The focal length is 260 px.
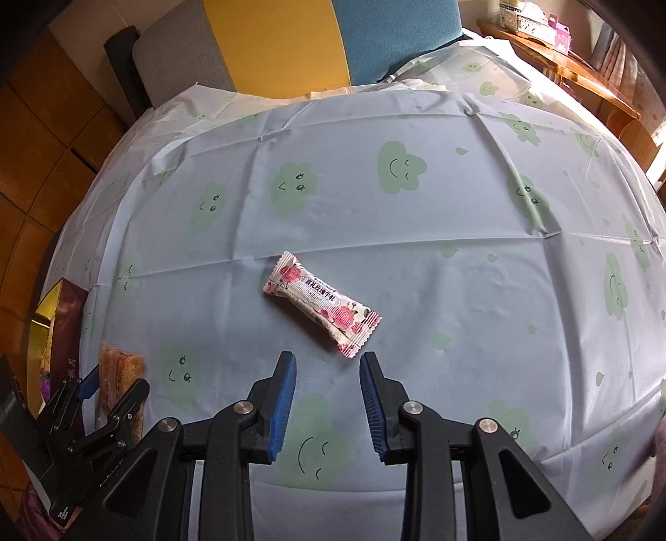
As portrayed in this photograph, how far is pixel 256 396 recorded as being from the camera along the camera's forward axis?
3.33 inches

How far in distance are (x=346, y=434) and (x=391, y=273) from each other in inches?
4.34

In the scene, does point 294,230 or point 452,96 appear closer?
point 294,230

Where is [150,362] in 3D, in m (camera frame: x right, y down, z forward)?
(-0.161, 0.066, 0.186)

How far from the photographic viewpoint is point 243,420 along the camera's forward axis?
0.070 m

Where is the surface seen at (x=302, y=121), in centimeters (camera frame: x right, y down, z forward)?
(-2.9, -20.1, 25.6)

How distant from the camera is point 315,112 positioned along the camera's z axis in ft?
0.848

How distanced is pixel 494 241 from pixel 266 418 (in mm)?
188

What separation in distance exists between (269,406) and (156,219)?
0.941 ft

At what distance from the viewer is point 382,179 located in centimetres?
20.2

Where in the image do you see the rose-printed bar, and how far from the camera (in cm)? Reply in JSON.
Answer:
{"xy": [323, 304], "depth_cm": 16.0}

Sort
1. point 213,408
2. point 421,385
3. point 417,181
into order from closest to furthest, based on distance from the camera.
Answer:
point 421,385
point 213,408
point 417,181

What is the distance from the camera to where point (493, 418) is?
120 millimetres

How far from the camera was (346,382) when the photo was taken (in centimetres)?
15.1

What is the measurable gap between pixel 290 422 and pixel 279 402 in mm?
81

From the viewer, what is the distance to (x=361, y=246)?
0.603ft

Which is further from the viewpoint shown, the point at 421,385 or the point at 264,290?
the point at 264,290

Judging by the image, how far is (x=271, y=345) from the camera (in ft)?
0.560
